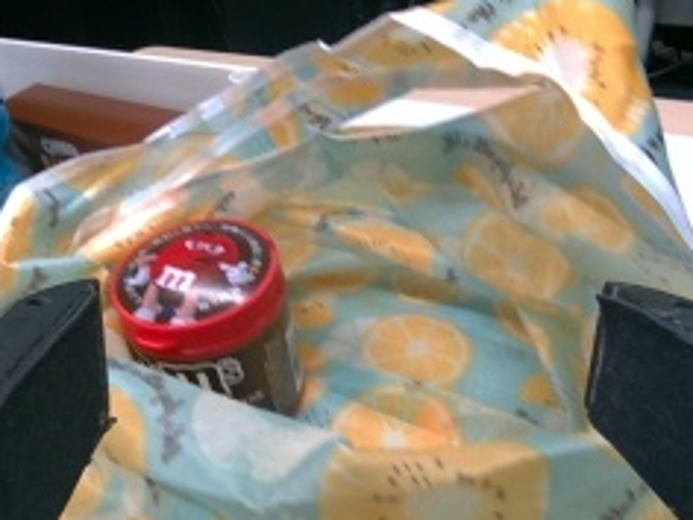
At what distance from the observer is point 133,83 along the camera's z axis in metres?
0.414

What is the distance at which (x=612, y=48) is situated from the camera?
177 mm

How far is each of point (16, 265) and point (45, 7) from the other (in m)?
1.439

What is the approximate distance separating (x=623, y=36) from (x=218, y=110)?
0.164m

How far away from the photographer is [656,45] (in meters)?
1.712

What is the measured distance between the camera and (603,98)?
173 mm

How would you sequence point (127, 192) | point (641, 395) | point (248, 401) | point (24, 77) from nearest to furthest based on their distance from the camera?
point (641, 395), point (248, 401), point (127, 192), point (24, 77)

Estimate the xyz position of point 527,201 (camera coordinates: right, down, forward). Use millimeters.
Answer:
(62, -20, 229)

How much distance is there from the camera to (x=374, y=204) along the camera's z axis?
0.947 ft

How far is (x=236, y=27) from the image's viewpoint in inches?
63.38

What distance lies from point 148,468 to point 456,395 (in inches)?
5.77

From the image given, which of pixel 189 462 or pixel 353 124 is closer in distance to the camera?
pixel 189 462

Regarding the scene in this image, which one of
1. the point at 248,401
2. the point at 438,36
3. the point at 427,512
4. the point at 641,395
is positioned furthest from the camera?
the point at 248,401

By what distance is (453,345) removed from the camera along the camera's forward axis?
0.286 m

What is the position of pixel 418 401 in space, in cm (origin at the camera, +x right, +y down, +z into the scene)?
(2.9, 5.8, 26.3)

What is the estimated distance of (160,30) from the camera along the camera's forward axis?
1.556 metres

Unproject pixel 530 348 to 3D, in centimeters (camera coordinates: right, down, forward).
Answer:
(7.7, 3.8, 27.8)

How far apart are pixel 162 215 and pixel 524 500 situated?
0.183 m

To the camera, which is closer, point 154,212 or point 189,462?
point 189,462

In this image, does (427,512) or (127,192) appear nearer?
(427,512)

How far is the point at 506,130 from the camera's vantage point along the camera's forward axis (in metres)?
0.232

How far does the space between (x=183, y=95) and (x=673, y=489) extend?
36.9 cm

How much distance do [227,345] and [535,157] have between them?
0.124 meters
